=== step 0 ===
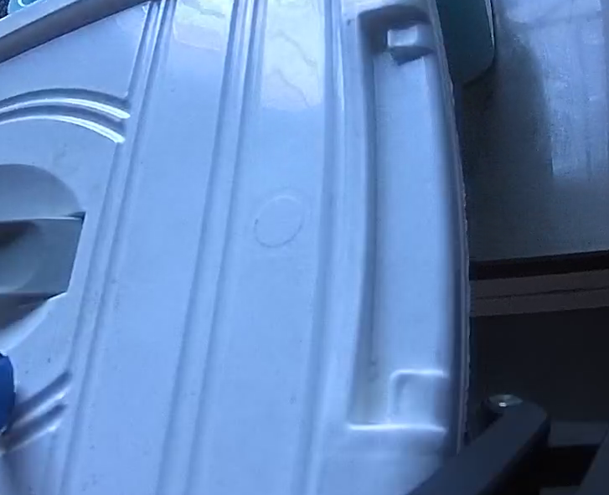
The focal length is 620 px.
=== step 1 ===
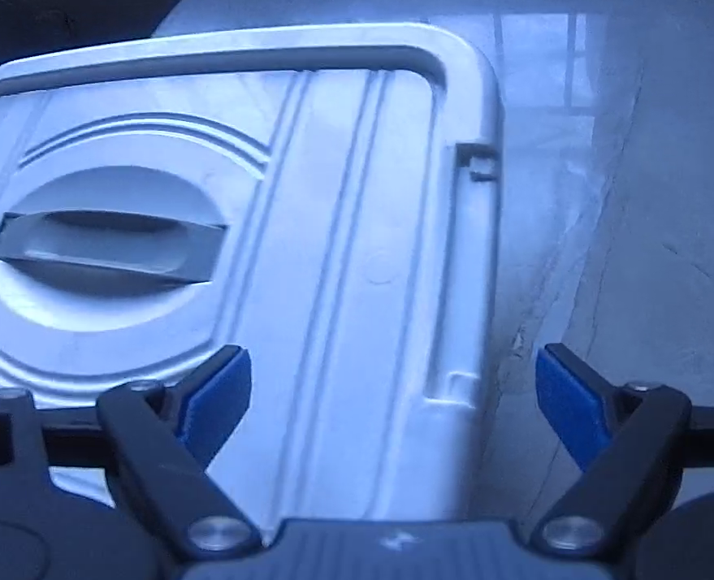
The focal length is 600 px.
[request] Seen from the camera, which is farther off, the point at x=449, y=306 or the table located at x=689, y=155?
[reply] the table located at x=689, y=155
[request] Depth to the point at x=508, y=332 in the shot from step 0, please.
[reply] approx. 30.1 cm
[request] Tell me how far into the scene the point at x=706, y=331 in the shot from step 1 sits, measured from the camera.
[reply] approx. 33.0 cm
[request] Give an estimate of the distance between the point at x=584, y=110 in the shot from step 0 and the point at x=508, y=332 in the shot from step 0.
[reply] approx. 13.7 cm
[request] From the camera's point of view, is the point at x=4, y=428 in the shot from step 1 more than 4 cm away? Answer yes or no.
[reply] yes
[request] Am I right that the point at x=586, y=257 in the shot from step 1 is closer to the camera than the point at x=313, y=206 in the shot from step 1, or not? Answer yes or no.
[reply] no
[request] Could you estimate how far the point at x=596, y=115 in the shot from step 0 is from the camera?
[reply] approx. 32.6 cm
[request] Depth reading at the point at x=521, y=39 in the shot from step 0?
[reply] approx. 37.3 cm
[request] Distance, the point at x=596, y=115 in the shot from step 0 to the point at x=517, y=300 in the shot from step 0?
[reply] approx. 11.9 cm
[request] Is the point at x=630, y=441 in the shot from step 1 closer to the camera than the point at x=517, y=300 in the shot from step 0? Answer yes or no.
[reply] yes
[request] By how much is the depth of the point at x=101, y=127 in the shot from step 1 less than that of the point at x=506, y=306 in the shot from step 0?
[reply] 4.1 cm
